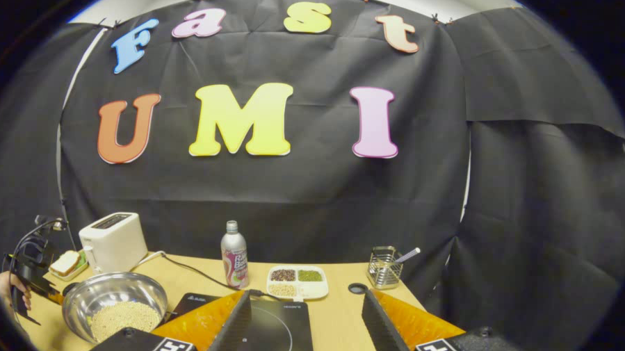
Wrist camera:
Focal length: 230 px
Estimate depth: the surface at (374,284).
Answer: around 19.5 inches
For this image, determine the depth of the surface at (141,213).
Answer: around 26.9 inches
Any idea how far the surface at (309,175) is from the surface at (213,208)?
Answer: around 14.4 inches
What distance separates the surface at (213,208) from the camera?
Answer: around 28.8 inches
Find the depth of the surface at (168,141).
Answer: around 27.5 inches
